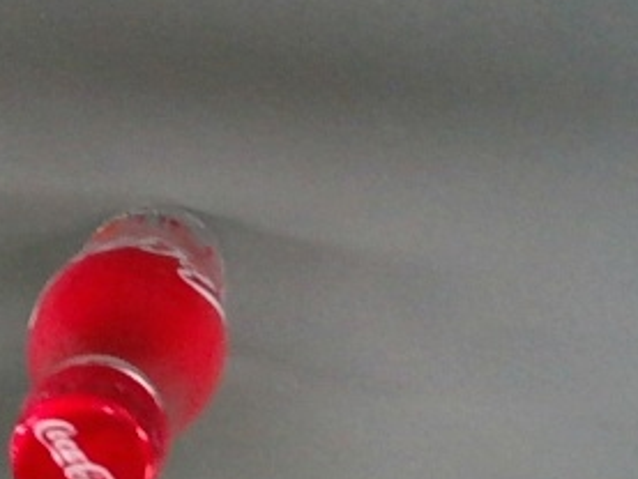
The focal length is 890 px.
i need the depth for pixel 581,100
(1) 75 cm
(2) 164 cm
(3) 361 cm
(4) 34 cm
(4) 34 cm
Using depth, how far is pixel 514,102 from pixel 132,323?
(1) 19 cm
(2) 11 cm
(1) 19 cm
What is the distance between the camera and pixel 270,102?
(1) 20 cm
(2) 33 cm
(2) 33 cm
